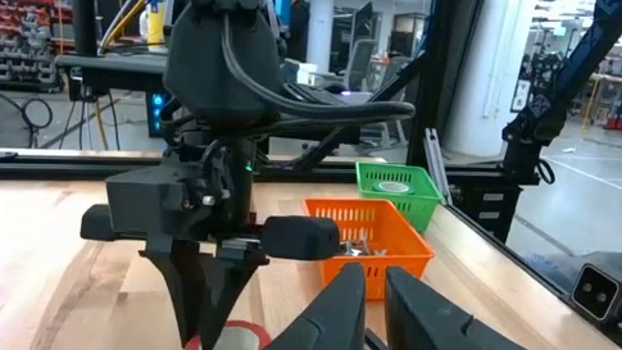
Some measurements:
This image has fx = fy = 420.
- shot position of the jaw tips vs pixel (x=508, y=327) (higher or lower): higher
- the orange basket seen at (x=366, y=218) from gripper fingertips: 0.418 m
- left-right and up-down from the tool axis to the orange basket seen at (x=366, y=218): right 0.025 m; down 0.134 m
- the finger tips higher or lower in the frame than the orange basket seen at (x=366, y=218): lower
